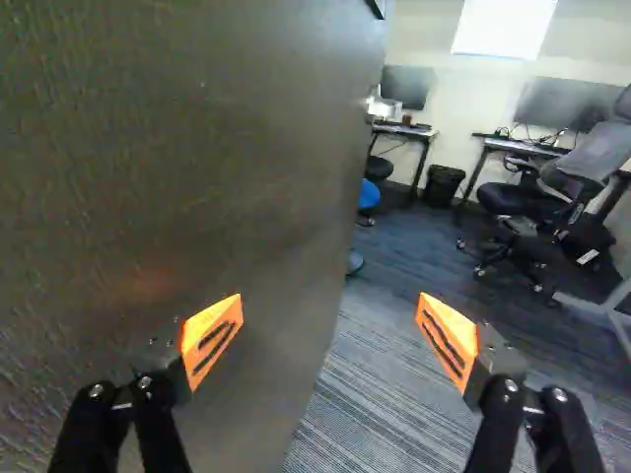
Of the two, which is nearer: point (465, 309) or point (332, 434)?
point (332, 434)

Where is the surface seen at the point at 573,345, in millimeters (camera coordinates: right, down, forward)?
(1335, 531, 1216)

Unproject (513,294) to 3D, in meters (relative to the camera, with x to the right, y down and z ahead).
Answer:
(1.243, 0.315, 1.527)

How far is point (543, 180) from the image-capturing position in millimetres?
1590

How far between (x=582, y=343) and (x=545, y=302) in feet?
1.03

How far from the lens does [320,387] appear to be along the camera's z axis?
95.4cm

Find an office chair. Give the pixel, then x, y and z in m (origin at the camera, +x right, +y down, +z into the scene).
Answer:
(537, 197), at (1.406, -0.321, 1.521)

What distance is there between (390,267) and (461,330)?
1575 millimetres

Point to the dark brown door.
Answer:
(188, 149)

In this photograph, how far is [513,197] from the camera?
1.51 metres

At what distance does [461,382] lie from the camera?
0.406ft

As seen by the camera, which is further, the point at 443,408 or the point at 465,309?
the point at 465,309

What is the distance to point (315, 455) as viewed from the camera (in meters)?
0.77

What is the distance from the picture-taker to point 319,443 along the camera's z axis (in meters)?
0.80

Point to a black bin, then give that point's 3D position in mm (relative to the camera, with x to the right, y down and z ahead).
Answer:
(442, 186), at (1300, -656, 2576)

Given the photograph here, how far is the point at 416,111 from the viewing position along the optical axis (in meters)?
2.58

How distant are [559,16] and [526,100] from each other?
2.167 ft

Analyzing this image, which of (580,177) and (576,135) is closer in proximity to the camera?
(580,177)

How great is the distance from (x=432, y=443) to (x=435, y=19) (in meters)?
3.25

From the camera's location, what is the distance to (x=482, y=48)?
2106mm
